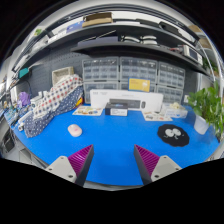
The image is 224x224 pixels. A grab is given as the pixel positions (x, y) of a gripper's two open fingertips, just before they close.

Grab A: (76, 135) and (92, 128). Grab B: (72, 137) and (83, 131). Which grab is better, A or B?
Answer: B

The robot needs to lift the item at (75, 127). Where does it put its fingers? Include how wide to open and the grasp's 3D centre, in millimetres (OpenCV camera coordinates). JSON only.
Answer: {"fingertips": [[67, 135], [82, 128]], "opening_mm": 90, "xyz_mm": [-187, 101, 404]}

